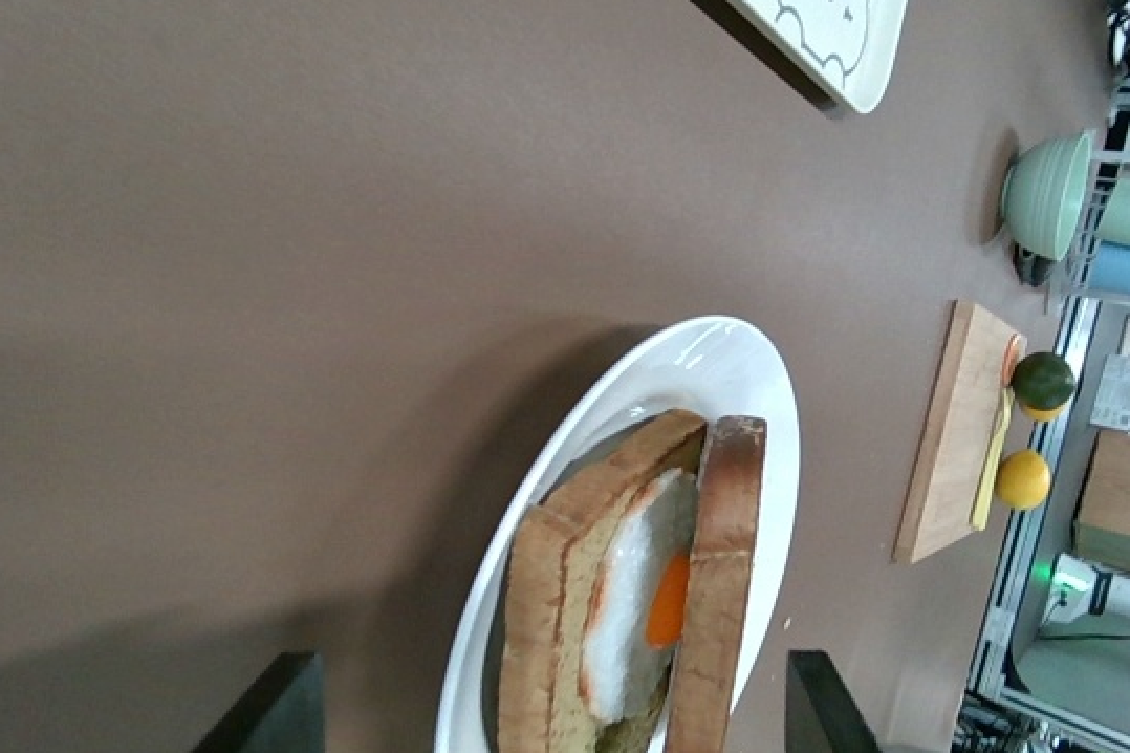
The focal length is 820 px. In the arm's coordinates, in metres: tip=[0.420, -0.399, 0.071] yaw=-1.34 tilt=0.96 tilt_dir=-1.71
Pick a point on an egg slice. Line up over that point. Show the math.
Egg slice: at (625, 668)
Where the gripper would land: (321, 540)
Offset right in the picture ≈ 0.077 m
Offset up in the picture ≈ -0.079 m
Picture right, in the arm's axes = (cos(yaw), sin(yaw)) = (cos(-1.34), sin(-1.34)) = (0.229, -0.973)
Picture up, in the arm's axes = (-sin(yaw), cos(yaw)) = (0.973, 0.229)
Move = offset right * picture right + offset up * picture up = 0.077 * (0.229, -0.973) + (-0.079) * (0.973, 0.229) = (-0.059, -0.093) m
Goal = tip + move = (0.420, -0.399) + (-0.059, -0.093) = (0.361, -0.492) m
Distance to move = sqrt((-0.059)^2 + (-0.093)^2) = 0.110 m
Lined up to begin with (within 0.02 m)? 0.110 >= 0.02, so no
